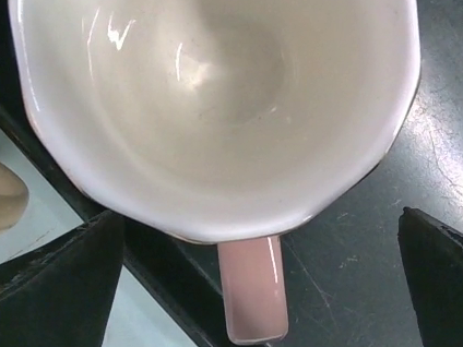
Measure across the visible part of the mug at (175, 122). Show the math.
Real size ≈ 7.6 cm
Endpoints: (31, 122), (402, 122)
Apparent size = 402 − 31 = 371 px
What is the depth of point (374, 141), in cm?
9.9
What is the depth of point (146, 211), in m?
0.10
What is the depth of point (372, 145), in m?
0.10
